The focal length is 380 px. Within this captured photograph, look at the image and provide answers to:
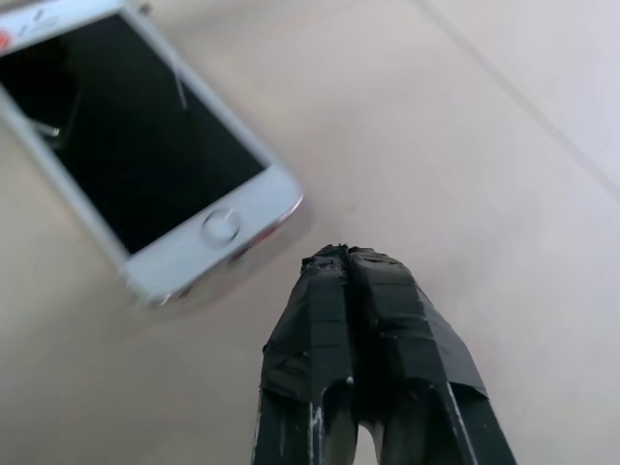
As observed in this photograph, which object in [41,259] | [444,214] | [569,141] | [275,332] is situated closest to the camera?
[275,332]

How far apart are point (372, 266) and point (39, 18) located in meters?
0.150

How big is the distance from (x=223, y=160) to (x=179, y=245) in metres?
0.033

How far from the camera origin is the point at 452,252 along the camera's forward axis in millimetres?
133

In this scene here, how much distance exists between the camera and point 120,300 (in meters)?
0.108

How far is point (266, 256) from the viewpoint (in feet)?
0.390

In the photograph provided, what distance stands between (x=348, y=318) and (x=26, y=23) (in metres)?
0.154

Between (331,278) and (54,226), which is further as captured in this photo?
(54,226)

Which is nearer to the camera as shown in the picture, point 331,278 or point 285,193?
point 331,278

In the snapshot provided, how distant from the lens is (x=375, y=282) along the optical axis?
0.070 metres

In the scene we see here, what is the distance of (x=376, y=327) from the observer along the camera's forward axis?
2.48 inches

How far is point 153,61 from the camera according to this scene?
0.457 feet

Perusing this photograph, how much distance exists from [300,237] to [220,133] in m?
0.047

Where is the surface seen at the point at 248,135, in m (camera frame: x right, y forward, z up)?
(-0.020, 0.134, 0.034)

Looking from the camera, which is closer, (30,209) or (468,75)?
(30,209)

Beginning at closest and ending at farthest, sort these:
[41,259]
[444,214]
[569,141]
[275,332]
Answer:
[275,332] → [41,259] → [444,214] → [569,141]

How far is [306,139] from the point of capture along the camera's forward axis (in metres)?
0.137

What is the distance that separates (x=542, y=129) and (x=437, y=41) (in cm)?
6.2

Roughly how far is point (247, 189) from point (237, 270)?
2.7cm

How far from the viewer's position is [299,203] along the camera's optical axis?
12.7cm

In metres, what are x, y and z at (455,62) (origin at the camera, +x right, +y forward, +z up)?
(0.069, 0.173, 0.078)

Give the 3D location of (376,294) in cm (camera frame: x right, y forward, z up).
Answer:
(1.3, 6.7, -1.1)

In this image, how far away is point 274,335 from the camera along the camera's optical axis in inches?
2.68
